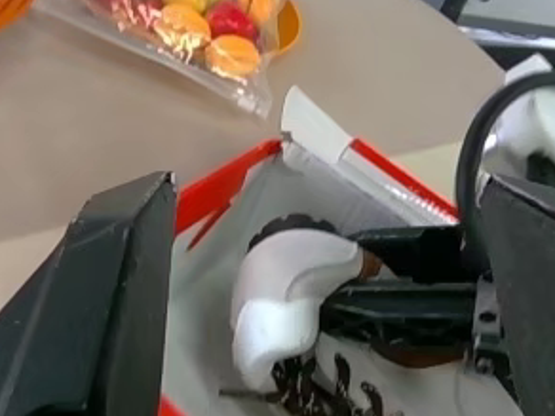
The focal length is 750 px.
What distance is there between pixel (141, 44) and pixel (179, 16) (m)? 0.027 m
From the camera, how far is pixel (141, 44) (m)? 0.416 m
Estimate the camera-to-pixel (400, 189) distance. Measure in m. 0.351 m
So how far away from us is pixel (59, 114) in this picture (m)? 0.392 m
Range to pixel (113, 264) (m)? 0.073 m
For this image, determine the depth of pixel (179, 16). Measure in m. 0.420 m
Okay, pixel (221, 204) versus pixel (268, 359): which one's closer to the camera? Pixel (268, 359)
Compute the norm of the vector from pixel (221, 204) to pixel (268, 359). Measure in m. 0.088 m
